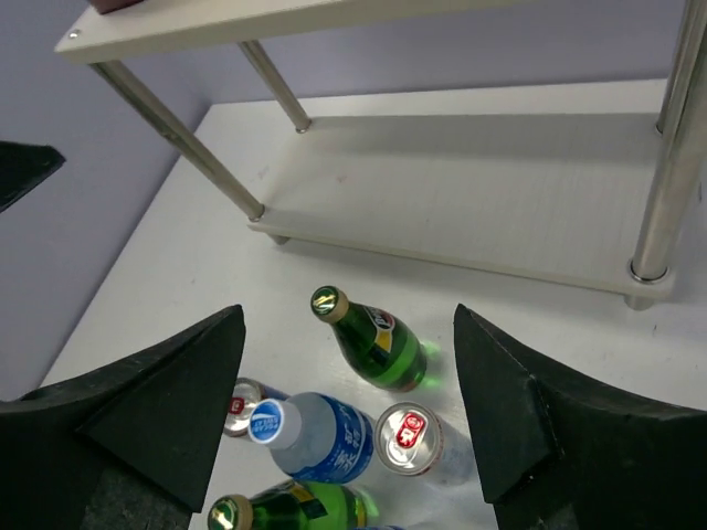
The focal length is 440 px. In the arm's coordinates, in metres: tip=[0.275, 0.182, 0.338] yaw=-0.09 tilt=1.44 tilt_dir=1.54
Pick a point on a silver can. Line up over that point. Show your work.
Silver can: pixel (418, 444)
Where the gripper would land: (502, 450)
Gap right in the image ~ -0.040 m
Gap up in the image ~ -0.012 m
Image right, in the arm's axes = (cos(yaw), sin(yaw)) = (cos(-0.09), sin(-0.09)) = (0.996, -0.090)
Image up, in the arm's axes = (-sin(yaw), cos(yaw)) = (0.090, 0.996)
Move = gap right * image right + gap up * image up = -0.040 * (0.996, -0.090) + (-0.012) * (0.090, 0.996) = (-0.041, -0.008) m
New position = tip + move = (0.275, 0.182) + (-0.041, -0.008) = (0.234, 0.174) m
Distance to move = sqrt((-0.041)**2 + (-0.008)**2) = 0.042 m
Lined up before the move (within 0.02 m)? 0.042 >= 0.02, so no
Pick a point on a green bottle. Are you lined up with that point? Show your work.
Green bottle: pixel (293, 505)
Where the gripper would land: (502, 450)
Gap right in the image ~ -0.146 m
Gap up in the image ~ -0.049 m
Image right, in the arm's axes = (cos(yaw), sin(yaw)) = (cos(-0.09), sin(-0.09)) = (0.996, -0.090)
Image up, in the arm's axes = (-sin(yaw), cos(yaw)) = (0.090, 0.996)
Move = gap right * image right + gap up * image up = -0.146 * (0.996, -0.090) + (-0.049) * (0.090, 0.996) = (-0.150, -0.036) m
New position = tip + move = (0.275, 0.182) + (-0.150, -0.036) = (0.125, 0.146) m
Distance to move = sqrt((-0.150)**2 + (-0.036)**2) = 0.154 m
Lined up (within 0.02 m)? 0.154 >= 0.02, so no
